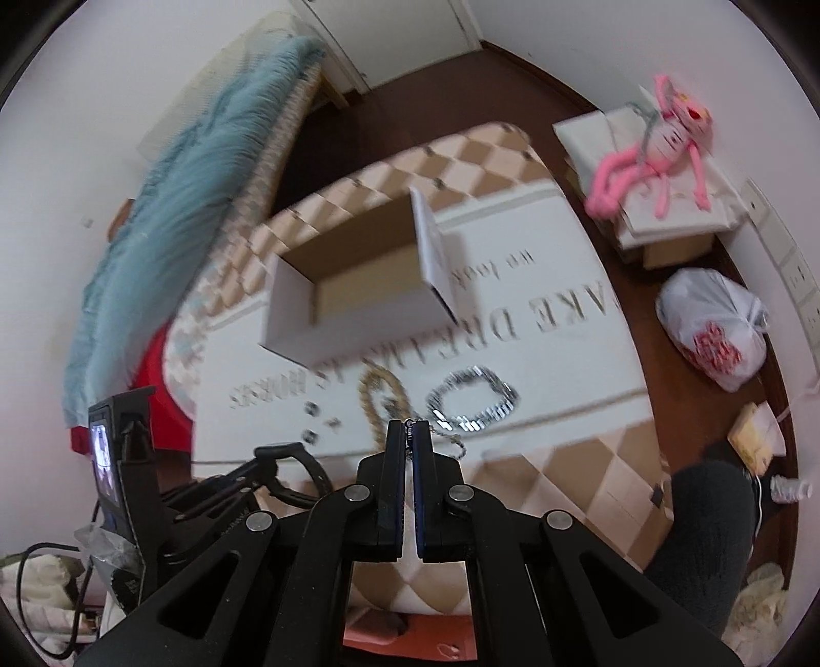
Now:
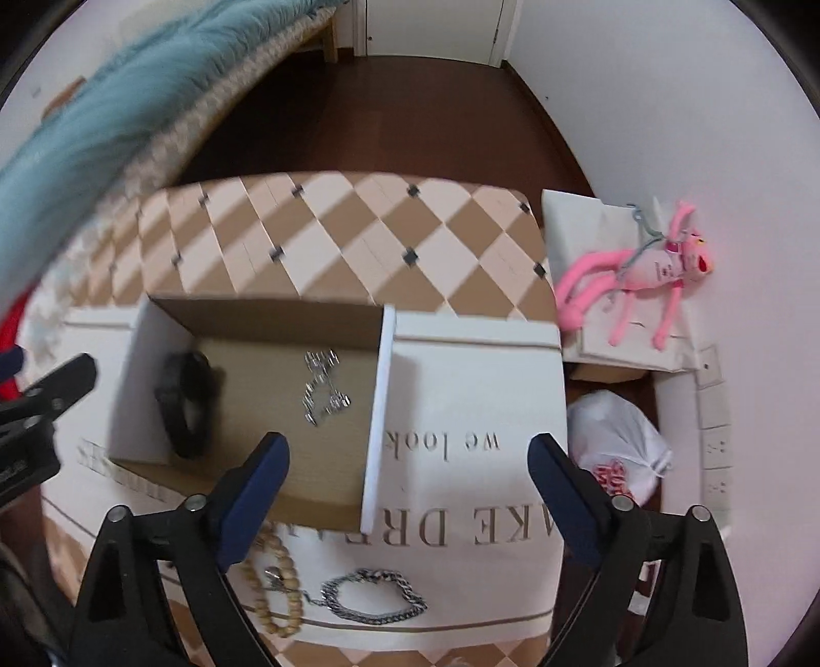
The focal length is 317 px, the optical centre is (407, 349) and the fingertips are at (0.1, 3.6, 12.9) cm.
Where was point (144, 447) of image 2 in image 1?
[287, 339]
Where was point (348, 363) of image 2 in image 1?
[409, 249]
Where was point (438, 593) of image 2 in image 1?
[526, 382]
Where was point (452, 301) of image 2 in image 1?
[471, 193]
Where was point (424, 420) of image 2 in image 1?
[474, 259]
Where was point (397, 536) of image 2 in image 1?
[478, 339]
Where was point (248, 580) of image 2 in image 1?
[369, 417]
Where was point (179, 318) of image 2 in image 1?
[300, 269]
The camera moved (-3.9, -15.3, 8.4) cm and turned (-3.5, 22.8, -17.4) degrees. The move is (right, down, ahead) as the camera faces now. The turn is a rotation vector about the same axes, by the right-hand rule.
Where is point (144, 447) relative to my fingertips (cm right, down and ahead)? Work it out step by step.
In image 1: (287, 339)
Lens distortion: too large to triangulate
Depth by eye ≈ 16.2 cm
Right of the camera ≈ -19.1 cm
Down from the camera ≈ 7.1 cm
Offset = (right, down, depth) − fingertips = (-19.1, 7.1, 16.2) − (0.1, 3.6, 12.9) = (-19.2, 3.5, 3.3) cm
Between the fingers? no
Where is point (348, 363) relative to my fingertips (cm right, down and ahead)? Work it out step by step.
In image 1: (409, 249)
Lens distortion: small
Corrected for the turn = (409, 249) rotated by (3.5, -22.8, 17.4) degrees = (314, 206)
Parallax in y = 206 − 363 = -157 px
Pixels from centre = 206 − 349 = -143 px
Depth = (focal length × move down − pixels from centre × move ahead) ÷ parallax = (317 × (-15.3) − (-143) × 8.4) ÷ (-157) = (-4850.1 − (-1201.2)) ÷ (-157) = -3648.9 ÷ (-157) = 23.2 cm
Right of the camera = (x − centre x) × depth ÷ focal length = (348 − 407) × 23.2 ÷ 317 = -4.3 cm
Down from the camera = (y − centre y) × depth ÷ focal length = (363 − 349) × 23.2 ÷ 317 = 1.0 cm
Offset = (right, down, depth) − fingertips = (-4.3, 1.0, 23.2) − (0.1, 3.6, 12.9) = (-4.4, -2.6, 10.3) cm
Between the fingers? no
